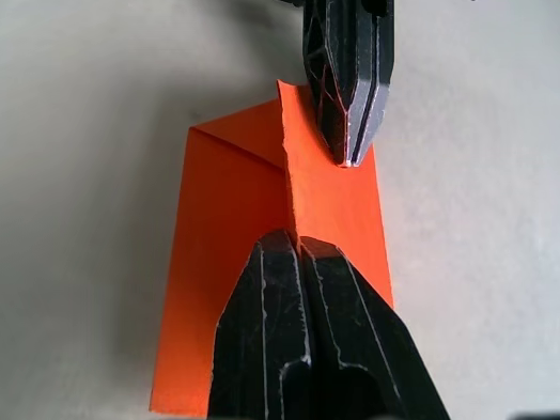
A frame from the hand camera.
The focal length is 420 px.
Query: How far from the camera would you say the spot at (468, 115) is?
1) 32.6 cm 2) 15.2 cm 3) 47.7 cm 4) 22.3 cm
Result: 4) 22.3 cm
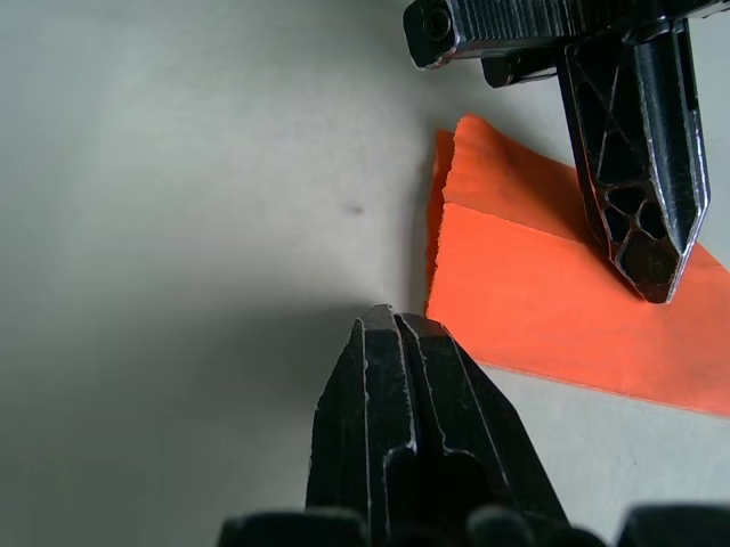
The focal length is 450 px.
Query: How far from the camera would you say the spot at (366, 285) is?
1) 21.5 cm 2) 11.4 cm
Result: 2) 11.4 cm
